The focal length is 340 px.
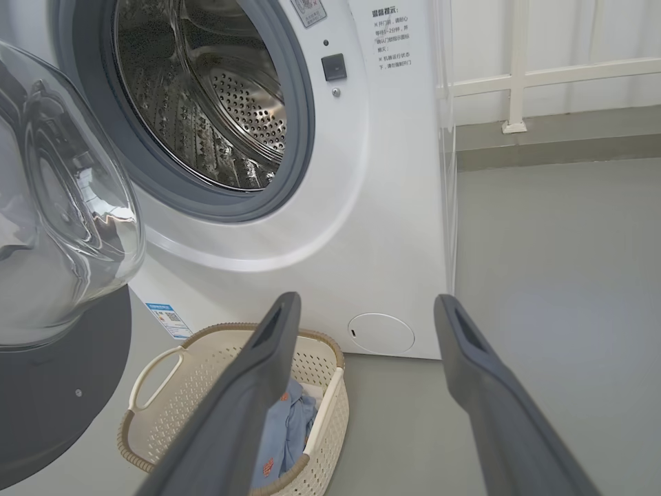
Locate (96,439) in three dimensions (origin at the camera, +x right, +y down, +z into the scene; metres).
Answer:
(-0.396, 0.323, 0.593)

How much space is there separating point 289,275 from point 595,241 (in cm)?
62.8

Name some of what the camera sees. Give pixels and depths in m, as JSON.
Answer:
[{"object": "basket", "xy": [191, 386], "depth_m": 0.538}]

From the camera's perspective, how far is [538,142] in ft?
3.034

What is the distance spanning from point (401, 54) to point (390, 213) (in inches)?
6.22

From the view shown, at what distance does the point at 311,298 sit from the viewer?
51.0cm

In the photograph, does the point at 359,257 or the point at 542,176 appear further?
the point at 542,176

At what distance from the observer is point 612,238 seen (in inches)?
25.88

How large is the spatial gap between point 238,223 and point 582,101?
1.117m

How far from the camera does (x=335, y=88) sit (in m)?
0.326

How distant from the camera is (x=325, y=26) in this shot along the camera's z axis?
29.6 centimetres

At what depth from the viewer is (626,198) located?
74.5 centimetres

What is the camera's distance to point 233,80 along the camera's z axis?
2.202 feet

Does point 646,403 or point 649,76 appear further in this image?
point 649,76

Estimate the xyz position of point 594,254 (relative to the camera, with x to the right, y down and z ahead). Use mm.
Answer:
(520, 13, 633)

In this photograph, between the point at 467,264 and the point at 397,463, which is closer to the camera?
the point at 397,463

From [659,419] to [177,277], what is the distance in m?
0.709

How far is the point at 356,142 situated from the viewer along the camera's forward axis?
1.161 ft
